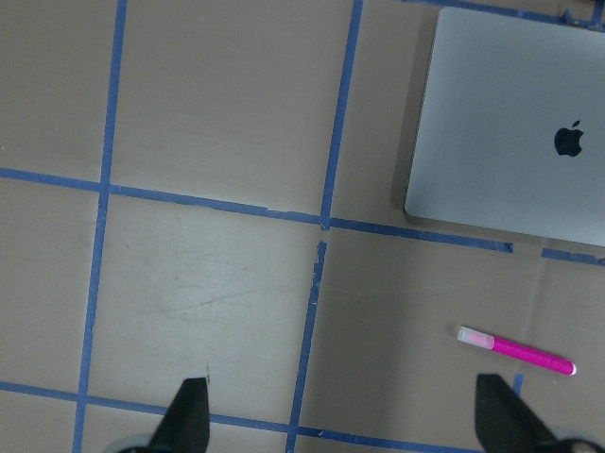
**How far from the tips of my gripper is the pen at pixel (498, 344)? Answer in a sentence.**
The gap from the gripper tips to the pen at pixel (498, 344) is around 15.0 in.

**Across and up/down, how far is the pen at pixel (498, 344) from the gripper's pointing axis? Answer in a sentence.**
The sideways and vertical offset from the gripper's axis to the pen at pixel (498, 344) is 7.7 in to the right and 4.2 in down.

